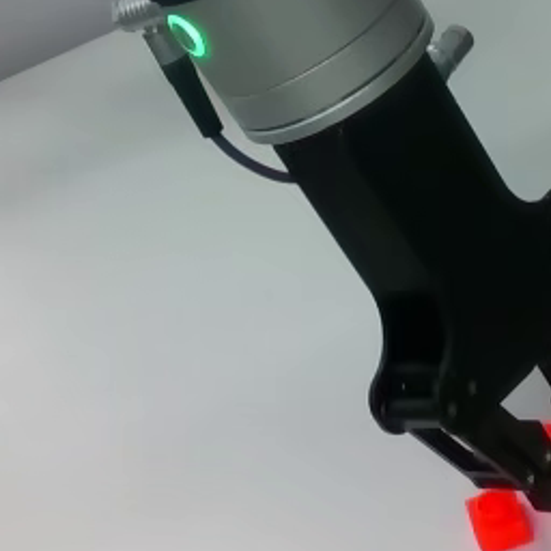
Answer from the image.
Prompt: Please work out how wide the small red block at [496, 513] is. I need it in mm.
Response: 16

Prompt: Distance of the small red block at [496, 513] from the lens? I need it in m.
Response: 0.392

